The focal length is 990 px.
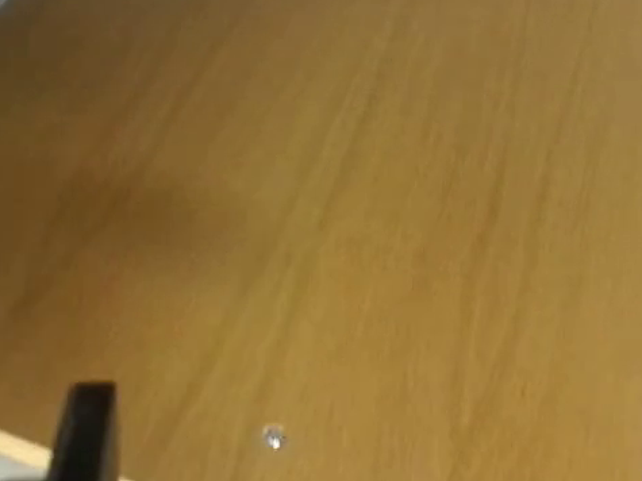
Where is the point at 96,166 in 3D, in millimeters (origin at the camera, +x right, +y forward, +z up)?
(-124, 540, 41)

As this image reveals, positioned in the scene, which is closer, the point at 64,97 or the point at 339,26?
the point at 64,97

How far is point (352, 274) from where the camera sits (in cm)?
52.5

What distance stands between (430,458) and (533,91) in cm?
30.6

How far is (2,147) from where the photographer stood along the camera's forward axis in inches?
21.06

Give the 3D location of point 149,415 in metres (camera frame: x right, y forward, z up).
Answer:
(-0.077, 0.436, -0.079)

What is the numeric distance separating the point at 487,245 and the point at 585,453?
0.132 meters

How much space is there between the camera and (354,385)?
0.474 m

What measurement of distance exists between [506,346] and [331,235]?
0.107 meters

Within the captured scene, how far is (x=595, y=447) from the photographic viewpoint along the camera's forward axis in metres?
0.483

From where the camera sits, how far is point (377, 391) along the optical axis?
1.562 ft

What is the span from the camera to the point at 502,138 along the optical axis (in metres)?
0.632

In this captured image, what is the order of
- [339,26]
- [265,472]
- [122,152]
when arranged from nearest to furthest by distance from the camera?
[265,472] → [122,152] → [339,26]

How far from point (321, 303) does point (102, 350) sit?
0.380 ft

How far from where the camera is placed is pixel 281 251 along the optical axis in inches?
20.69

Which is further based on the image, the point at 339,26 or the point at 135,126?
the point at 339,26

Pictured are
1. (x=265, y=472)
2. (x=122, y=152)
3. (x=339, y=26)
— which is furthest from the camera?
(x=339, y=26)

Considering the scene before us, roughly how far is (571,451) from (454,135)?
222 mm

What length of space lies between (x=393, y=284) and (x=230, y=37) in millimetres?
218

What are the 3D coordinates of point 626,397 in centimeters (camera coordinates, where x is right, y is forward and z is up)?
(14.9, 51.1, -7.9)

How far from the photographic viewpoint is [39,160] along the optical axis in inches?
21.03

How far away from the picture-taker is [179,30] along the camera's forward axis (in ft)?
2.102

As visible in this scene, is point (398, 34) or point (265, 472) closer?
point (265, 472)
